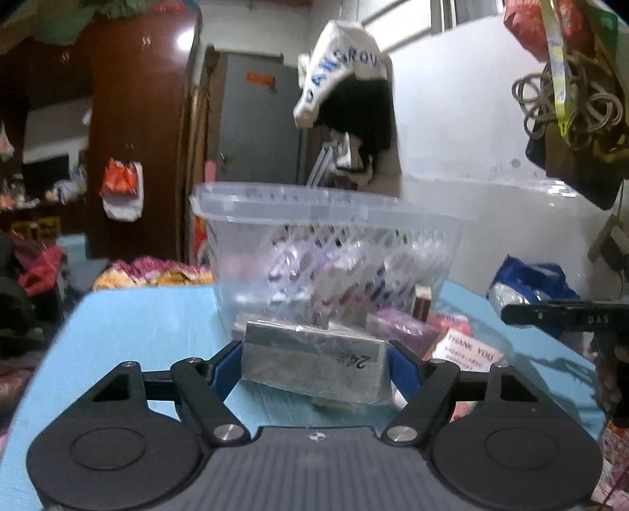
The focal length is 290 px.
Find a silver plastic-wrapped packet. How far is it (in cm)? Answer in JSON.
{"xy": [314, 365], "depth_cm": 13.4}
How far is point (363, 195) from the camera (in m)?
0.424
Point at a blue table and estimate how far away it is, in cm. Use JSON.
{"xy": [137, 326], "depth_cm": 25.3}
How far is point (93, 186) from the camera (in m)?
1.731
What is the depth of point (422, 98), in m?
1.027
